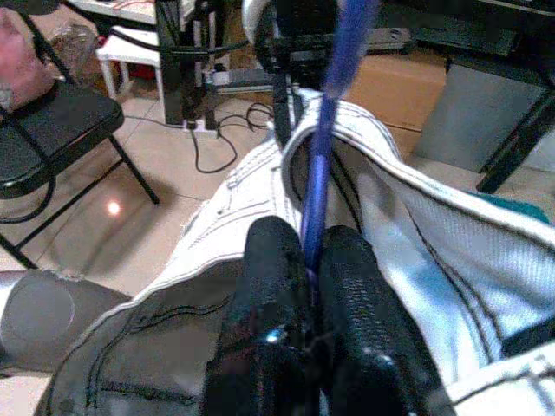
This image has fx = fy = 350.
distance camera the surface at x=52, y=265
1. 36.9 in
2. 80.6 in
1
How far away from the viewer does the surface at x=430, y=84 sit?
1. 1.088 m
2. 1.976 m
1
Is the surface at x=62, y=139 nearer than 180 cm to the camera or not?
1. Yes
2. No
1
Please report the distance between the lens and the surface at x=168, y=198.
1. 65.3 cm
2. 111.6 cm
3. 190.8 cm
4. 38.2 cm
2
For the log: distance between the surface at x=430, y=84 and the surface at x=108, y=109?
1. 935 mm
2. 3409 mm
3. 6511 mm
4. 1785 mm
1
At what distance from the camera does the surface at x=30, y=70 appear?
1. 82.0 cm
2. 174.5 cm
1
